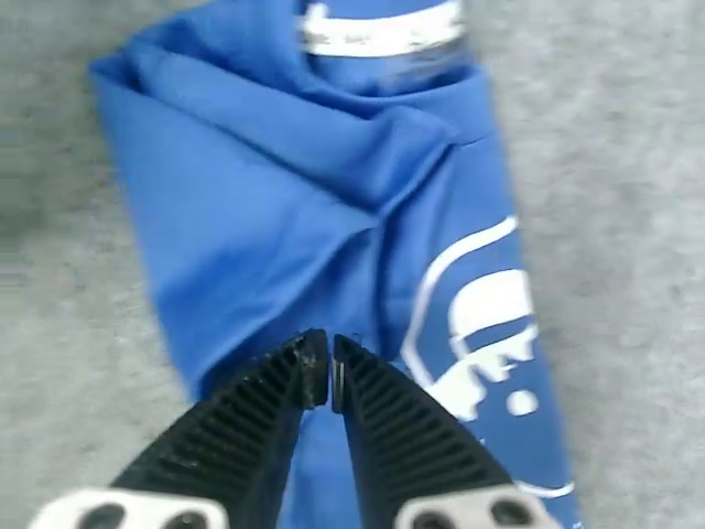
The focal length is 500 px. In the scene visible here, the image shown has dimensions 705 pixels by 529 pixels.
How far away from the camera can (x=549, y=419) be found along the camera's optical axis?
0.217 meters

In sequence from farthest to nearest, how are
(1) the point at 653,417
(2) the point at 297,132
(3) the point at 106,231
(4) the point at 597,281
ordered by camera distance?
(1) the point at 653,417 > (4) the point at 597,281 > (3) the point at 106,231 > (2) the point at 297,132

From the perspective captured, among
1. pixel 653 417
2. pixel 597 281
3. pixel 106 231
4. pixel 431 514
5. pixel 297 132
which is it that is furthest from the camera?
pixel 653 417

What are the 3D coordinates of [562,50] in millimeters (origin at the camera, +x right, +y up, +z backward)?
(70, 76, -176)

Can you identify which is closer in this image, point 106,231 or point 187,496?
point 187,496

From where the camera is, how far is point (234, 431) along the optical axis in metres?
0.093

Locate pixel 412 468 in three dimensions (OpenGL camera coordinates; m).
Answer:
(0.008, -0.035, -0.086)

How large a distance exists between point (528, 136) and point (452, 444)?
13.1 cm

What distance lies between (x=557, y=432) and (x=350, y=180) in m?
0.146

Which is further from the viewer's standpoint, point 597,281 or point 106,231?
point 597,281

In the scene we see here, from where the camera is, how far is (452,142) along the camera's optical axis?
16.9 centimetres

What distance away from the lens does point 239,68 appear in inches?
6.19

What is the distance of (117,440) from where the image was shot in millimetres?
209

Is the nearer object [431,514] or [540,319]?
[431,514]

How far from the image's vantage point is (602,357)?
219mm

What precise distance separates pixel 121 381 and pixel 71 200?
0.244 ft

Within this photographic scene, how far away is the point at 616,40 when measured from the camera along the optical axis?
0.579 ft

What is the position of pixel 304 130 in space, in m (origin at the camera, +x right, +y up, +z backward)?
(-0.019, 0.043, -0.160)

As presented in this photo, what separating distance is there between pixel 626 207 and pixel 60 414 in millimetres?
243

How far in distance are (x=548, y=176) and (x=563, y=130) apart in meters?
0.017

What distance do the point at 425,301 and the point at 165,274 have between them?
0.313 ft

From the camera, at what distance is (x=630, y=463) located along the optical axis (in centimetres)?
24.0

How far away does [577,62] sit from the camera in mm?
178
